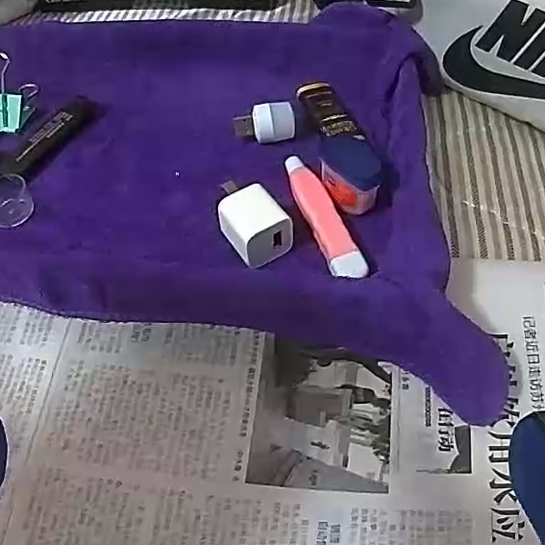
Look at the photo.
Taking image rows numbered from the top, is the row of the white charger minus the row of the dark tube negative or positive?
(a) positive
(b) negative
Answer: a
Viewed from the camera, which direction does the dark tube move if it trades places with the green binder clip: right or left?
(a) left
(b) right
Answer: a
Should the camera swing right or left to bring the green binder clip toward the centre of the view?
(a) left
(b) right
Answer: a
